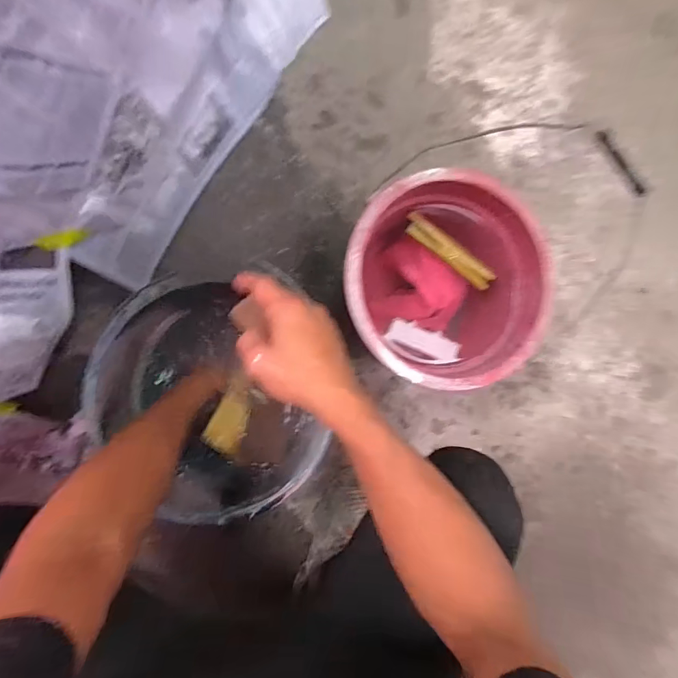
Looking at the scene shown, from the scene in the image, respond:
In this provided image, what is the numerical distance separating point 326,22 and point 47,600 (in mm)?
847

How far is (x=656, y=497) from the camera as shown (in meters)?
0.787

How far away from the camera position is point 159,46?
433 millimetres

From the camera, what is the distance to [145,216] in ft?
1.907

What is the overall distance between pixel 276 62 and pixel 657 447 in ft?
3.234

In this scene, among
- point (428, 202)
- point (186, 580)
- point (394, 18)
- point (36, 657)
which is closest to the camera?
point (36, 657)

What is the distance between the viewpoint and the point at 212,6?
0.465m

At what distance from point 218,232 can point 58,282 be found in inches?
10.70

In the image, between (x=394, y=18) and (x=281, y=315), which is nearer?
(x=281, y=315)

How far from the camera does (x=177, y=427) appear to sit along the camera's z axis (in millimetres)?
475

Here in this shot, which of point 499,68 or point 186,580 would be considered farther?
point 499,68

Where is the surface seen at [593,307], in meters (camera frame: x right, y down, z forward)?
(0.554, -0.068, 0.829)

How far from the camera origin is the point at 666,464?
29.80 inches

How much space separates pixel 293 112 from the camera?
2.241 feet

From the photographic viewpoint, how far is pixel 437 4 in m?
0.725

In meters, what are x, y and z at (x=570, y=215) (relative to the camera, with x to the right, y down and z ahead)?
(0.504, -0.267, 0.829)

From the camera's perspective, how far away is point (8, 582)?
28.2 cm

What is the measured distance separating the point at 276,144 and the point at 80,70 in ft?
1.236

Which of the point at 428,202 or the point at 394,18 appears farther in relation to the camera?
the point at 394,18

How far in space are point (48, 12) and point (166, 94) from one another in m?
0.200

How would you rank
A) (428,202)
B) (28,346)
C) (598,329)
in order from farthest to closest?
(598,329) > (428,202) > (28,346)

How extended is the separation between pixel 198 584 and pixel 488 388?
22.88 inches

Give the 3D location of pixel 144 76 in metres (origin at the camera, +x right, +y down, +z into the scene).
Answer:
(-0.199, -0.273, 0.434)
